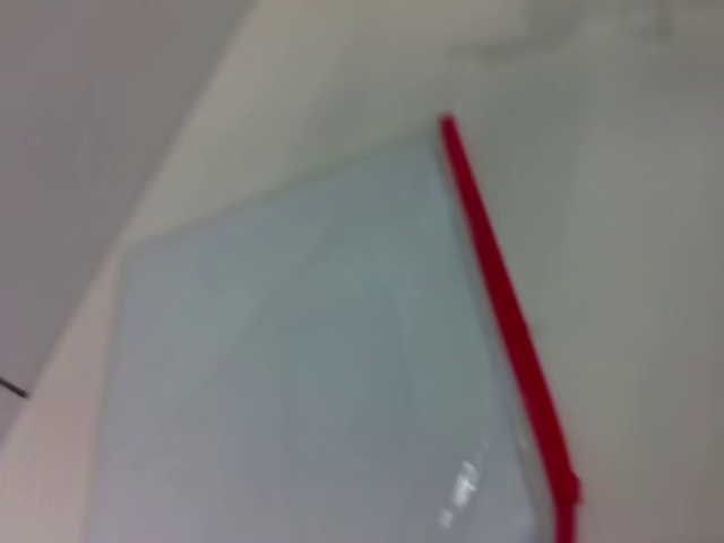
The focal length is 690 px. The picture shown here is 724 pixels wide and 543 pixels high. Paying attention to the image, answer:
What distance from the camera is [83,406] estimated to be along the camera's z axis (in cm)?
45.5

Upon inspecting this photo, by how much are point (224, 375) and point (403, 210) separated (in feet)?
0.473

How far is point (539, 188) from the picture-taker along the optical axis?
37.0 cm

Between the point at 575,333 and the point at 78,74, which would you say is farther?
the point at 78,74

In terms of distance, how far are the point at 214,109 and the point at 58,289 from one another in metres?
0.203

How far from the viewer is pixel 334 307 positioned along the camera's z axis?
0.396 meters

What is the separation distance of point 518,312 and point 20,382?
0.348 meters

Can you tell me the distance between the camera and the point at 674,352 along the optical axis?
0.287 metres

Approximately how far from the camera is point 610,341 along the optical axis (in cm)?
30.3

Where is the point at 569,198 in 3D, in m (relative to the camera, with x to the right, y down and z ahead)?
(0.111, -0.039, 0.356)

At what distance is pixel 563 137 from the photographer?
38.2 cm

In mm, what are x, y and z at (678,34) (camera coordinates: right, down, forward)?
(181, -134, 389)

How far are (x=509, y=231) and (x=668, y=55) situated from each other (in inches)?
5.30

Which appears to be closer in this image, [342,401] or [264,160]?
[342,401]

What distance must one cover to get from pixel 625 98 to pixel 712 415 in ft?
0.611

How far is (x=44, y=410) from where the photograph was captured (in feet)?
1.542

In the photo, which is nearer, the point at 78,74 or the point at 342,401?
the point at 342,401

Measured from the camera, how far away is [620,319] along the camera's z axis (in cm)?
30.6

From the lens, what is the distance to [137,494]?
389 mm

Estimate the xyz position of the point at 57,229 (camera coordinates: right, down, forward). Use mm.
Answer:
(-213, -33, 499)

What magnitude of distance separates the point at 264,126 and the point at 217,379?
0.729 ft

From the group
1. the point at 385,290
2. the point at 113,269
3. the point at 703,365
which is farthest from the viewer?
the point at 113,269

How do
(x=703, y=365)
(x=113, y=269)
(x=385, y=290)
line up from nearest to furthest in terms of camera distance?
(x=703, y=365)
(x=385, y=290)
(x=113, y=269)
